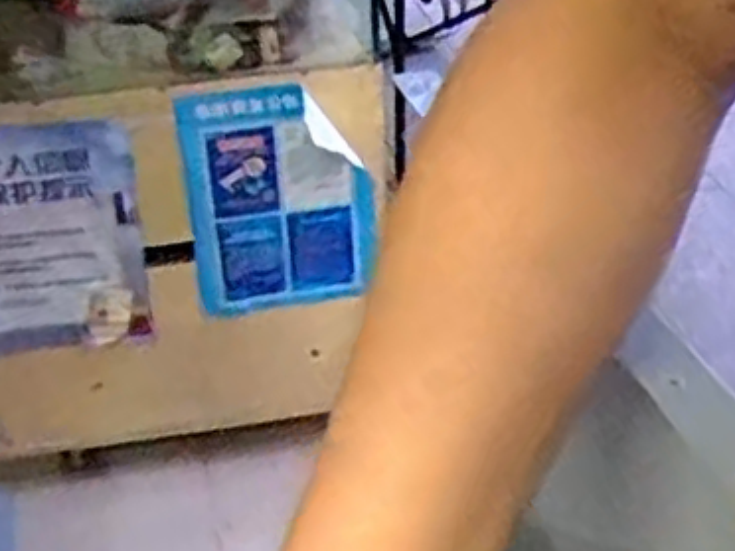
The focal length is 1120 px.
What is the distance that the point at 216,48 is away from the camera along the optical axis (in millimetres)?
1137

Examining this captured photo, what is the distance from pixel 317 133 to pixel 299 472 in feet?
1.424

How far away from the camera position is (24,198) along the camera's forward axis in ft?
3.886

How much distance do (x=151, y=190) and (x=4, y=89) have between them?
18.4 cm

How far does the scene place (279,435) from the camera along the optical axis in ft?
4.580

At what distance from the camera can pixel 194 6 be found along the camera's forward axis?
3.676 ft

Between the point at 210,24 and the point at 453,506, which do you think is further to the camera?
the point at 210,24

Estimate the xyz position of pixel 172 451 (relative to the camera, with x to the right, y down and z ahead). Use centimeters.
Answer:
(-23.9, 21.4, 138.1)

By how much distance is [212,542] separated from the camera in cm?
128.3

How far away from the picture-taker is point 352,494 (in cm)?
33.9

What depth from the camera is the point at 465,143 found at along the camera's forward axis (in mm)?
365

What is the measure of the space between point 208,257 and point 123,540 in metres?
0.328

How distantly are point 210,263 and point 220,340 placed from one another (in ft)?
0.329

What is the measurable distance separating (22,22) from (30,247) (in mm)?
251

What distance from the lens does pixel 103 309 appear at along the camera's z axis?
4.089 ft

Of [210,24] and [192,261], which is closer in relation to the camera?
[210,24]

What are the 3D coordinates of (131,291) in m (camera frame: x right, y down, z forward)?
(-0.266, 0.017, 1.248)

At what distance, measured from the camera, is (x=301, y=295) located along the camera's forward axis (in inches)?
50.86

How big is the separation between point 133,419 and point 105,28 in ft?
1.576

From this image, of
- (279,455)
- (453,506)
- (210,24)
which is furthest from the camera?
(279,455)

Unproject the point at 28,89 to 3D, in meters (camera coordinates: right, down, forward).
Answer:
(-0.356, -0.194, 1.147)

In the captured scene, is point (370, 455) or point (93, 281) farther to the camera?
point (93, 281)

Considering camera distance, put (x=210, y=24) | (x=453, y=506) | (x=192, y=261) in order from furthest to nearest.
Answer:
(x=192, y=261) > (x=210, y=24) > (x=453, y=506)
